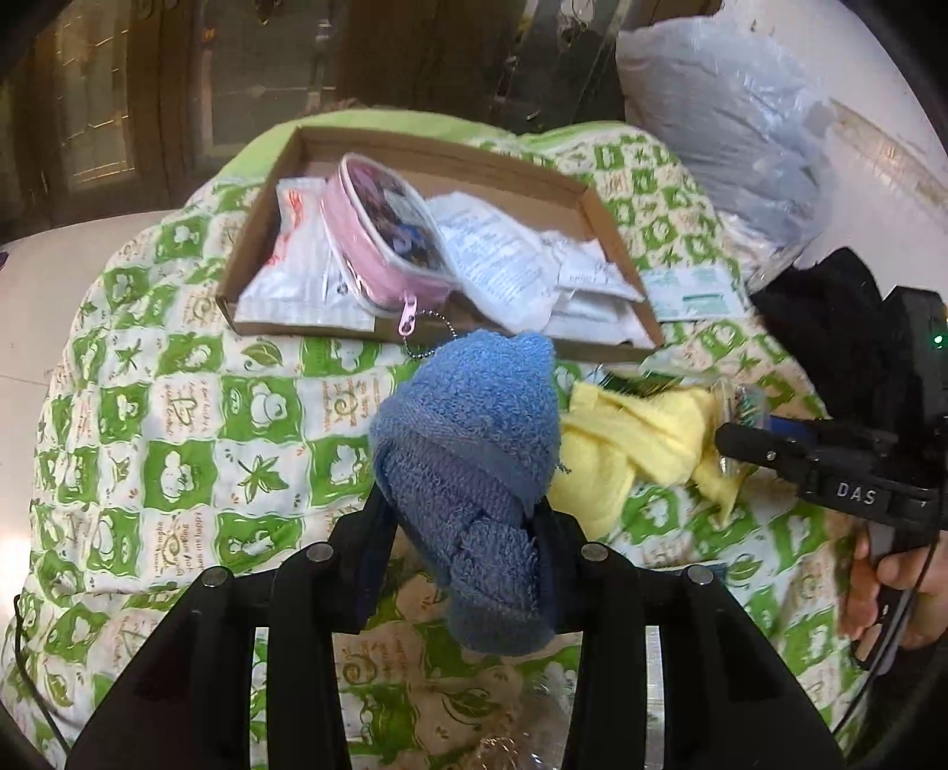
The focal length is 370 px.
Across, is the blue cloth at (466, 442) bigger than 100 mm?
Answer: no
